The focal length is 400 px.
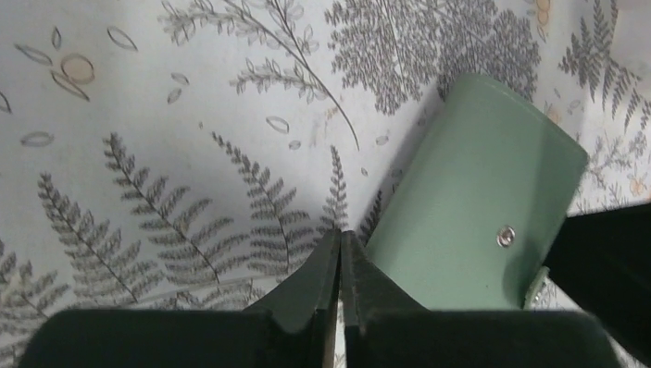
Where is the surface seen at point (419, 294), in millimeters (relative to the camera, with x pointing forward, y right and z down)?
(150, 36, 42)

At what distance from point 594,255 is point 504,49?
0.332 ft

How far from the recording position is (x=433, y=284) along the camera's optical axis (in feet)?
0.497

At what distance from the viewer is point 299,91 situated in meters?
0.140

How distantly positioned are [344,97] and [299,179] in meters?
0.035

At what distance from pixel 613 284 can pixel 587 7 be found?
150mm

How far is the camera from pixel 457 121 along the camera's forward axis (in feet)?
0.499

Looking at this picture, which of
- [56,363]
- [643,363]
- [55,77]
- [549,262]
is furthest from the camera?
[549,262]

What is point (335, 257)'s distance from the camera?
11.3 cm

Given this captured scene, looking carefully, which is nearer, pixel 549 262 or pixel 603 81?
pixel 549 262

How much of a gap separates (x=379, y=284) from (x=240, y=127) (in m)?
0.071

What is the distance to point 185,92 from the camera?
12.3 cm

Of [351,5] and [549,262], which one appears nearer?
[351,5]

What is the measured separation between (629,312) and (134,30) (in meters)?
0.199

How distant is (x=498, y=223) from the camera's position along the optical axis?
0.158 m

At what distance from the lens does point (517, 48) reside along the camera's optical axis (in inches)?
7.37

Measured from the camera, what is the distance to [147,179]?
0.121 metres

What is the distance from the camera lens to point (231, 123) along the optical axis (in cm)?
13.1

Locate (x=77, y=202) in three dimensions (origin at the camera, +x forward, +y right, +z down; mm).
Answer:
(114, -69, 5)

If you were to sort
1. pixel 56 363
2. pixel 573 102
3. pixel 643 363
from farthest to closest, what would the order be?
pixel 573 102 → pixel 643 363 → pixel 56 363

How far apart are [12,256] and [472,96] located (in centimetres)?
15.7

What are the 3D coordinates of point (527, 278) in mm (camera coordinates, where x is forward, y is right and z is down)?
(166, 87, 41)
